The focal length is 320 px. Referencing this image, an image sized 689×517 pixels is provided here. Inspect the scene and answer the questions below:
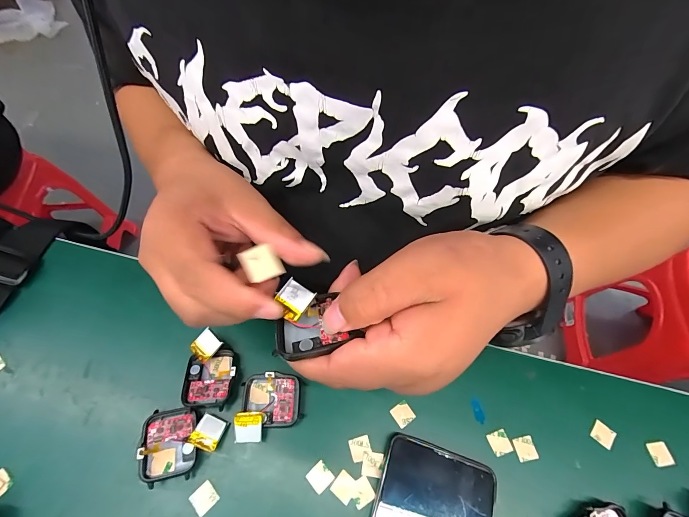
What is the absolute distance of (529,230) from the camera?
0.19m

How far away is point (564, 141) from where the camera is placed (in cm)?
18.4

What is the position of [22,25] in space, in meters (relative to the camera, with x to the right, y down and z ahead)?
(-1.770, -1.282, 1.784)

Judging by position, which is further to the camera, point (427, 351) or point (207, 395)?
point (207, 395)

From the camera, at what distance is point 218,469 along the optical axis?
9.23 inches

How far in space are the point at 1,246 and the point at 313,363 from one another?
33.0cm

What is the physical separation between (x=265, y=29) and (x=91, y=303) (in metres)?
0.27

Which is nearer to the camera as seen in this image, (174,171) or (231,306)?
(231,306)

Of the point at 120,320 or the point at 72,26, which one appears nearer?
the point at 120,320

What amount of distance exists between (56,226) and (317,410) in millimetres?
327

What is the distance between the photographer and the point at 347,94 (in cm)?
18.3

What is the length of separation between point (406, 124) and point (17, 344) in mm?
353

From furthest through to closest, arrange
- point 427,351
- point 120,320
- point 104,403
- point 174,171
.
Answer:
point 120,320, point 104,403, point 174,171, point 427,351

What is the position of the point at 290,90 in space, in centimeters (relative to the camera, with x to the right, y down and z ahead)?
(-3.2, -10.0, 19.2)

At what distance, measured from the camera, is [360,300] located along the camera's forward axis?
154mm

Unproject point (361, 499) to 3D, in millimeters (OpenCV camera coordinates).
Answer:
(12, 169, 228)

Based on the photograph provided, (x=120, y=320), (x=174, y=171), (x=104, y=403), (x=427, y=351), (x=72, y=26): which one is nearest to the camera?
(x=427, y=351)

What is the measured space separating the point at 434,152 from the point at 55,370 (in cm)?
33.1

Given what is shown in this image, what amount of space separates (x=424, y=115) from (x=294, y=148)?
94 mm

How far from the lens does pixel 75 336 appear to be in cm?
27.5

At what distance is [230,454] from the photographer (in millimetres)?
240

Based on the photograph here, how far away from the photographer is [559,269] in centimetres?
18.1

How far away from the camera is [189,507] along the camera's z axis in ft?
0.73
